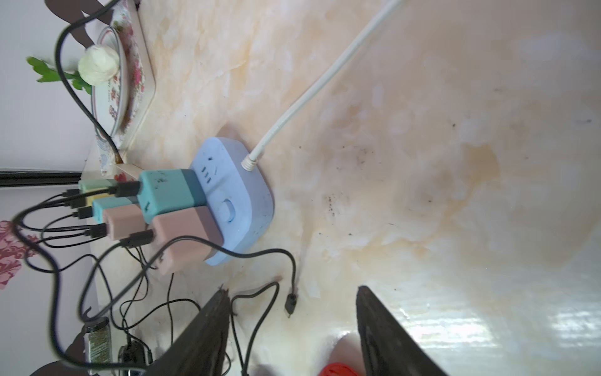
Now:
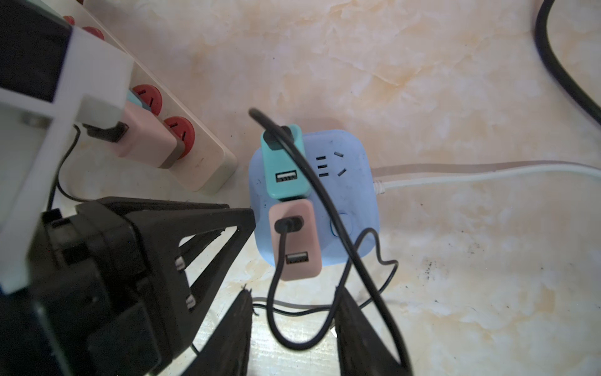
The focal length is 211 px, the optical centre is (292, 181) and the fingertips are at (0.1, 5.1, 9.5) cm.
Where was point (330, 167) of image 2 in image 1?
[209, 172]
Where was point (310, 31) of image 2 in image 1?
[192, 77]
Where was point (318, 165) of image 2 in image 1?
[204, 176]
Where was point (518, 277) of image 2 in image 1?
[427, 157]
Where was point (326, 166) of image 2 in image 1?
[207, 173]
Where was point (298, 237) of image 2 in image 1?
[155, 247]
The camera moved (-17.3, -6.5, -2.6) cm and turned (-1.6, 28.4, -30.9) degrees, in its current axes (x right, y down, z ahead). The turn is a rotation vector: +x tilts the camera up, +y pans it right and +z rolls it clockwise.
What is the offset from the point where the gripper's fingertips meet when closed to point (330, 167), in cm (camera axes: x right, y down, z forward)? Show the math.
Same point in image 1: (209, 172)
Lens distortion: small
Without the rotation = (209, 172) rotated by (1.6, -28.4, 30.9) degrees = (78, 67)
Shift in x = 78 - 330 = -252 px
Pixels from centre = 78 - 292 = -214 px
Depth = (focal length * move right - pixels from centre * move ahead) / shift = (211 * (-17.3) - (-214) * (-2.6)) / (-252) = (-3650.3 - 556.4) / (-252) = -4206.7 / (-252) = 16.7 cm
Right of the camera = (x - centre x) * depth / focal length = (330 - 292) * 16.7 / 211 = 3.0 cm
Down from the camera = (y - centre y) * depth / focal length = (167 - 181) * 16.7 / 211 = -1.1 cm
From the fingertips = (right, down, depth) - fingertips = (3.0, -1.1, 16.7) - (0.1, 5.1, 9.5) = (2.9, -6.2, 7.2) cm
Between the fingers? no
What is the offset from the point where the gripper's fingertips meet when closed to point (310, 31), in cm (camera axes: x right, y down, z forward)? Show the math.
Same point in image 1: (192, 77)
Lens distortion: small
Without the rotation = (192, 77) rotated by (1.6, -28.4, 30.9) degrees = (129, -57)
Shift in x = 129 - 310 = -181 px
Pixels from centre = 129 - 292 = -163 px
Depth = (focal length * move right - pixels from centre * move ahead) / shift = (211 * (-17.3) - (-163) * (-2.6)) / (-181) = (-3650.3 - 423.8) / (-181) = -4074.1 / (-181) = 22.5 cm
Right of the camera ~ 2.0 cm
Down from the camera ~ -14.9 cm
From the fingertips = (right, down, depth) - fingertips = (2.0, -14.9, 22.5) - (0.1, 5.1, 9.5) = (1.9, -20.0, 13.0) cm
Between the fingers? no
